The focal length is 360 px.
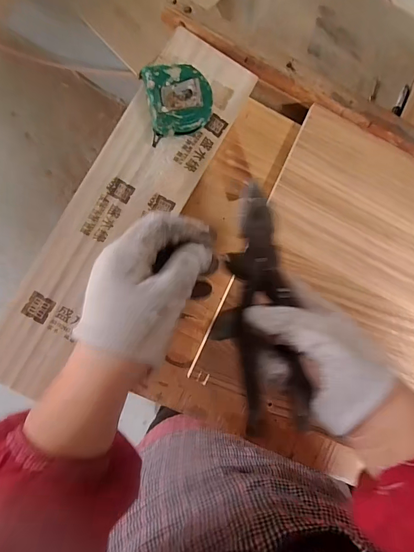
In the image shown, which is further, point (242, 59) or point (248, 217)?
point (242, 59)

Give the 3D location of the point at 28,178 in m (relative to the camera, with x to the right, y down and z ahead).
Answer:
(-0.534, -0.292, 1.076)

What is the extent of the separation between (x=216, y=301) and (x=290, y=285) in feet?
0.34

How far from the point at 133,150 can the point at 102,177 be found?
3.8 centimetres

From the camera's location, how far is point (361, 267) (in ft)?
1.23

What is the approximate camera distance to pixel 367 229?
1.233 ft

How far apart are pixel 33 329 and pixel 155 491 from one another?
0.27 m

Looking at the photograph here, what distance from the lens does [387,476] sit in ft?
0.77

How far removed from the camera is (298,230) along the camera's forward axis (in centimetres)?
36.5

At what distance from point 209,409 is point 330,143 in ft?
0.97

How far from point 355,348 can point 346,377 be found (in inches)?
0.80

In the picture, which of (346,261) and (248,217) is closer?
(248,217)

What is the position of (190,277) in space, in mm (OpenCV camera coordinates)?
(-11, 1, 246)

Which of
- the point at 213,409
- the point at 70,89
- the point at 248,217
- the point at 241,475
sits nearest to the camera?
the point at 248,217

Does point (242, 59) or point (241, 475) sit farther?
point (241, 475)

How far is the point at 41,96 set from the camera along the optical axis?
101.9cm

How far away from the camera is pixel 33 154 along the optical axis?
1066mm

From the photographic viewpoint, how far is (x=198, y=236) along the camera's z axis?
0.26 meters

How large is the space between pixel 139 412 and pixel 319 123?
39.73 inches

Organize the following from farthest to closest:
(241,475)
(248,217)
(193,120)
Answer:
(241,475), (193,120), (248,217)

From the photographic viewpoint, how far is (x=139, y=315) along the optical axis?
0.713 feet

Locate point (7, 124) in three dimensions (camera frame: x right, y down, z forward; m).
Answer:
(-0.558, -0.424, 1.009)

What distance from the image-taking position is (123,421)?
1.11 meters
